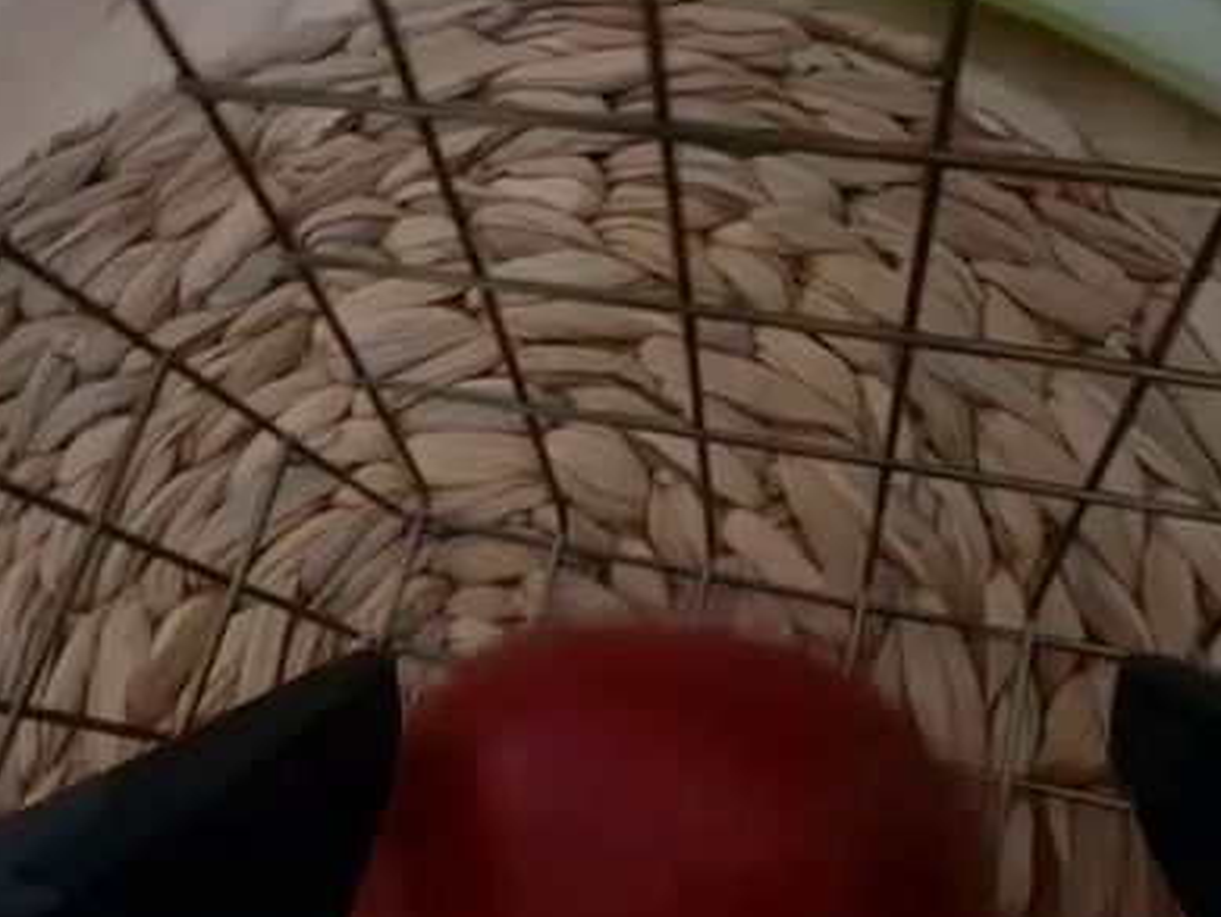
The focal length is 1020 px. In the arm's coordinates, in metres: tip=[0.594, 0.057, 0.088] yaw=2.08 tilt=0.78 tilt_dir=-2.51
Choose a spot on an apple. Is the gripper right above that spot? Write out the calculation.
Apple: pixel (663, 852)
Where the gripper would land: (798, 813)
Error right in the picture ≈ -0.011 m
Error up in the picture ≈ -0.016 m
Picture right, in the arm's axes = (cos(yaw), sin(yaw)) = (cos(2.08), sin(2.08)) = (-0.487, 0.873)
Picture up, in the arm's axes = (-sin(yaw), cos(yaw)) = (-0.873, -0.487)
Move = error right × picture right + error up × picture up = -0.011 × (-0.487, 0.873) + (-0.016) × (-0.873, -0.487) = (0.019, -0.002) m
Goal = tip + move = (0.594, 0.057) + (0.019, -0.002) = (0.613, 0.055) m
Distance to move = √(0.019² + (-0.002)²) = 0.019 m
Lined up (within 0.02 m)? 0.019 < 0.02, so yes
